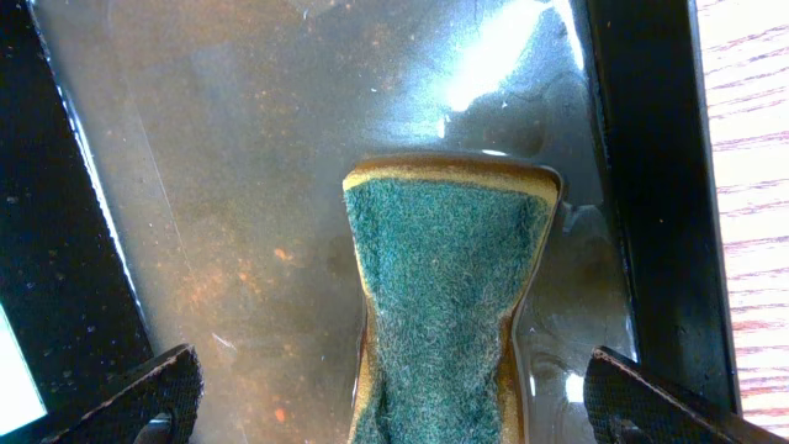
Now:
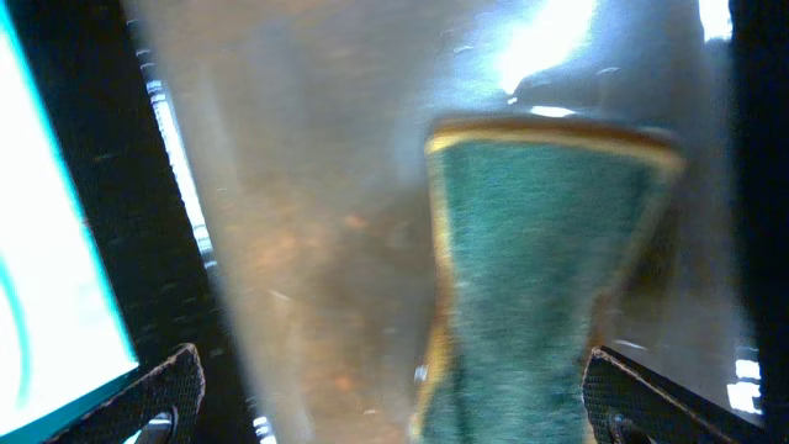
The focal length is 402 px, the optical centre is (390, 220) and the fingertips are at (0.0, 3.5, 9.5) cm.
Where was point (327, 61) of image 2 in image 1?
[248, 99]
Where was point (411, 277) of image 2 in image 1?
[337, 306]
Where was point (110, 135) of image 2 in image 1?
[29, 173]
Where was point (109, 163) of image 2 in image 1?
[27, 201]
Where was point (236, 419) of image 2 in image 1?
out of view
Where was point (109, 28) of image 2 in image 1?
[21, 67]
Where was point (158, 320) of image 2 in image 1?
[78, 365]
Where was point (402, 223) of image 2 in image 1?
[326, 255]
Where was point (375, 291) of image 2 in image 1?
[305, 322]
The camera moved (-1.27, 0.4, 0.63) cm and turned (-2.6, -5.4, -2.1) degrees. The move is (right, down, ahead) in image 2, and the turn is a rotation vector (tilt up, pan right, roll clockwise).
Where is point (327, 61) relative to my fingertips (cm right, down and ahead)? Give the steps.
Same point in image 1: (248, 99)
Lens distortion: small
Without the rotation = (248, 99) rotated by (2.6, 5.4, 2.1) degrees = (292, 78)
Parallax in x = 292 - 327 = -35 px
Pixels from centre = 292 - 390 = -98 px
Depth = (focal length * move right - pixels from centre * move ahead) / parallax = (402 * (-1.27) - (-98) * 0.63) / (-35) = (-510.54 - (-61.74)) / (-35) = -448.8 / (-35) = 12.8 cm
Right of the camera = (x - centre x) * depth / focal length = (327 - 390) * 12.8 / 402 = -2.0 cm
Down from the camera = (y - centre y) * depth / focal length = (61 - 220) * 12.8 / 402 = -5.1 cm
From the fingertips = (right, down, depth) - fingertips = (-2.0, -5.1, 12.8) - (0.0, 3.5, 9.5) = (-2.0, -8.6, 3.3) cm
Between the fingers? no
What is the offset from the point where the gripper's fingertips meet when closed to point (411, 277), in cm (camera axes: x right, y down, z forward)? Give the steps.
Same point in image 1: (337, 306)
Lens distortion: small
Without the rotation = (337, 306) rotated by (2.6, 5.4, 2.1) degrees = (373, 285)
Parallax in x = 373 - 411 = -38 px
Pixels from centre = 373 - 390 = -17 px
Depth = (focal length * move right - pixels from centre * move ahead) / parallax = (402 * (-1.27) - (-17) * 0.63) / (-38) = (-510.54 - (-10.71)) / (-38) = -499.83 / (-38) = 13.2 cm
Right of the camera = (x - centre x) * depth / focal length = (411 - 390) * 13.2 / 402 = 0.7 cm
Down from the camera = (y - centre y) * depth / focal length = (277 - 220) * 13.2 / 402 = 1.9 cm
From the fingertips = (right, down, depth) - fingertips = (0.7, 1.9, 13.2) - (0.0, 3.5, 9.5) = (0.7, -1.6, 3.7) cm
Between the fingers? no
